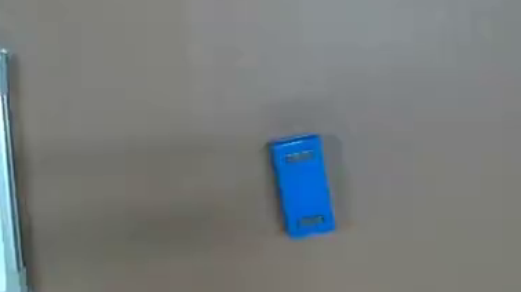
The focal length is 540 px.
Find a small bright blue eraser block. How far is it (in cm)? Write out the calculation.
Location: (299, 163)
Endpoints: (294, 138), (311, 234)
Apparent span = √((311 − 294)² + (234 − 138)²) = 97 px
Actual span ≈ 10.8 cm
Depth = focal length × actual span / apparent span = 540 × 10.8 / 97 = 60.1 cm
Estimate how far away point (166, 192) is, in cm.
61.3
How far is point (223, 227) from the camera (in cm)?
61.7
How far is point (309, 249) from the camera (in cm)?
62.0
